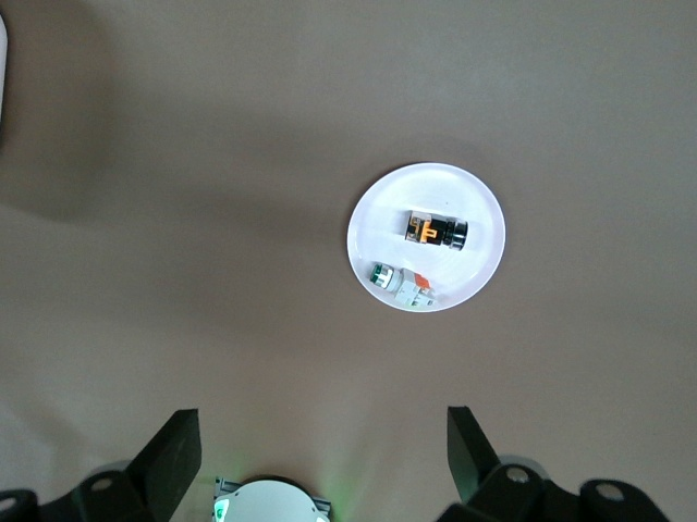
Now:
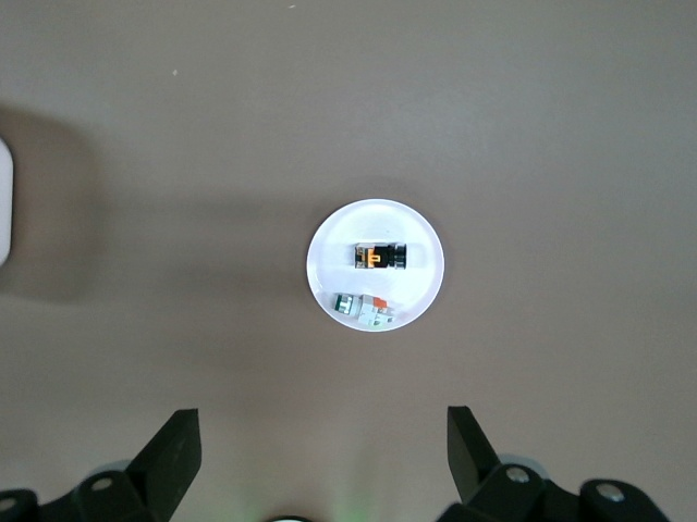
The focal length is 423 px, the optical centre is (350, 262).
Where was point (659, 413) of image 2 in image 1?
[678, 438]
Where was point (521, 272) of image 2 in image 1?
[581, 273]
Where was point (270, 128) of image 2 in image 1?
[336, 54]
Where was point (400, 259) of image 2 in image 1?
[458, 239]
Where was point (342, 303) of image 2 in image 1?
[381, 276]
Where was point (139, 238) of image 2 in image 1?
[157, 160]
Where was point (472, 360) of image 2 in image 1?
[503, 356]
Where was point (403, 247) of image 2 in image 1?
[464, 226]
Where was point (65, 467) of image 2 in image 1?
[45, 393]
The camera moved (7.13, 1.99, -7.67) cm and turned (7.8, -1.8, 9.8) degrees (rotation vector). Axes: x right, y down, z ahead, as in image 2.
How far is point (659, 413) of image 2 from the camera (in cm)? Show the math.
Same point in image 1: (678, 438)
Lens distortion: small
Corrected for the turn = (678, 438) rotated by (-7.8, 1.8, -9.8) degrees = (754, 449)
Parallax in x = 754 − 659 = 95 px
Pixels from centre = 754 − 350 = 404 px
Depth = (focal length × move right − pixels from centre × move ahead) / parallax = (423 × 7.13 − 404 × (-7.67)) / 95 = (3015.99 − (-3098.68)) / 95 = 6114.67 / 95 = 64.4 cm
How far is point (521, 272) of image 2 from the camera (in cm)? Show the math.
Same point in image 1: (581, 273)
Lens distortion: small
Corrected for the turn = (581, 273) rotated by (-7.8, 1.8, -9.8) degrees = (604, 290)
Parallax in x = 604 − 521 = 83 px
Pixels from centre = 604 − 350 = 254 px
Depth = (focal length × move right − pixels from centre × move ahead) / parallax = (423 × 7.13 − 254 × (-7.67)) / 83 = (3015.99 − (-1948.18)) / 83 = 4964.17 / 83 = 59.8 cm
